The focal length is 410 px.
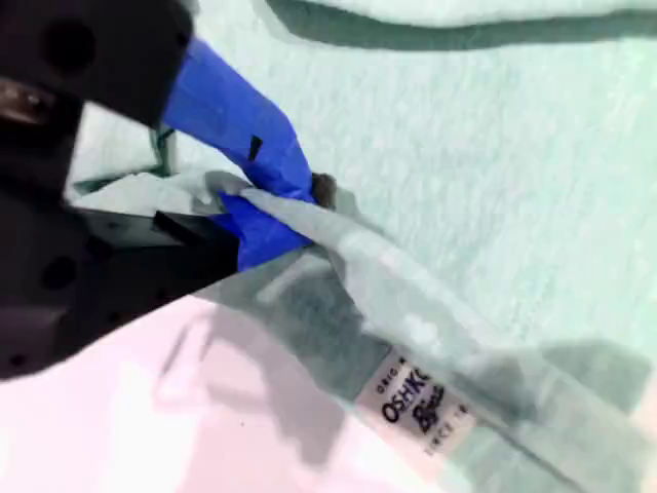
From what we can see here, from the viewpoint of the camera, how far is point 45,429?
8.39 inches

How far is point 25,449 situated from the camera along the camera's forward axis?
0.232 m
